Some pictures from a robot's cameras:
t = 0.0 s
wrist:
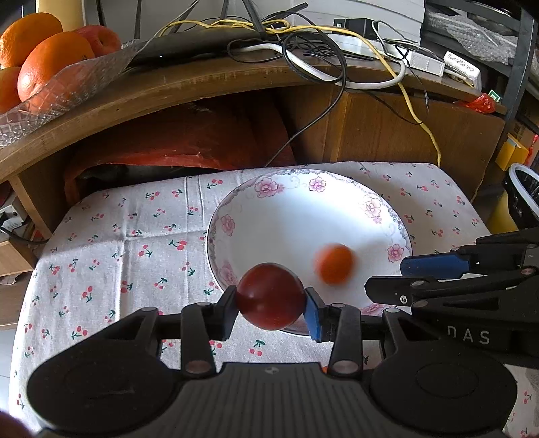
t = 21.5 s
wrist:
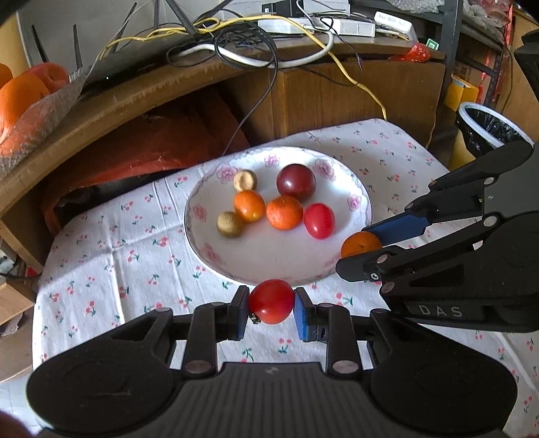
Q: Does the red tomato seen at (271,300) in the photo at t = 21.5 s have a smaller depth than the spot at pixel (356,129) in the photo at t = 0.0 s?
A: yep
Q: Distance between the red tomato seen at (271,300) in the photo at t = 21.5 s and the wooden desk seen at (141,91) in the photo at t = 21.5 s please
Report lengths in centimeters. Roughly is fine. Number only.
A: 23
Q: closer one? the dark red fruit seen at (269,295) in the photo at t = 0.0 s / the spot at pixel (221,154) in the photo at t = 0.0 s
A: dark red fruit seen at (269,295) in the photo at t = 0.0 s
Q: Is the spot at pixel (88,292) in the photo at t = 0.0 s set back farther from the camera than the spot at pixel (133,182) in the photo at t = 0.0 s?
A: nope
